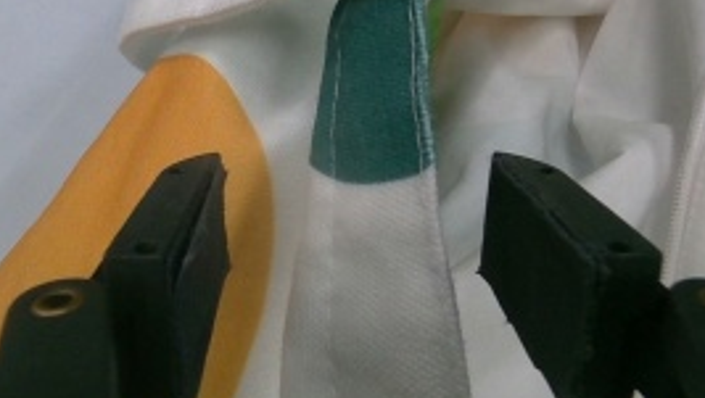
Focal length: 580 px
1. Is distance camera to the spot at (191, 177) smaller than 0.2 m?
yes
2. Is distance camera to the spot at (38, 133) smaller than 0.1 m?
no
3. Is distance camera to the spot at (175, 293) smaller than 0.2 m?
yes
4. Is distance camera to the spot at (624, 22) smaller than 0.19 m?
no
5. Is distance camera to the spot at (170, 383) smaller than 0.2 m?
yes
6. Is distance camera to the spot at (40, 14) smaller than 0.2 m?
no
